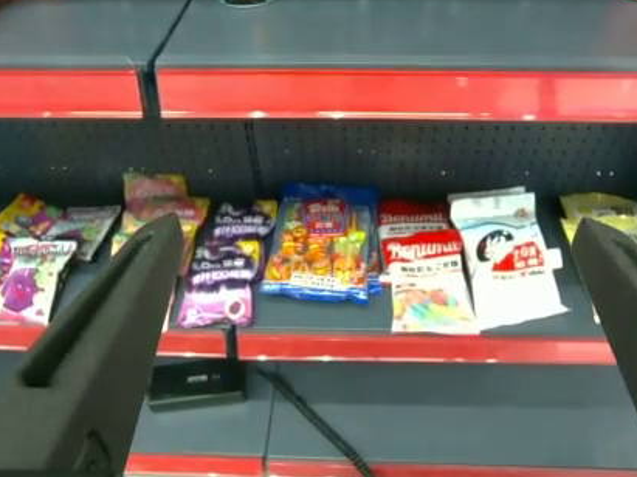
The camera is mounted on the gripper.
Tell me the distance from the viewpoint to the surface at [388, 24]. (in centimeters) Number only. 48.8
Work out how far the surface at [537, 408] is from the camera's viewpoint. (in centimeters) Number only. 103.5
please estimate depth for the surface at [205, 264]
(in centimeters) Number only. 81.1
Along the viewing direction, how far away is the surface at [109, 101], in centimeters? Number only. 45.6
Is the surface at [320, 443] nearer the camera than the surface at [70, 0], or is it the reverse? surface at [70, 0]
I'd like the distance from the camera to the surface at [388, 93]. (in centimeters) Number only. 42.7
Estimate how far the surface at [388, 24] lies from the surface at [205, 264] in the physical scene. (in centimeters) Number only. 47.4
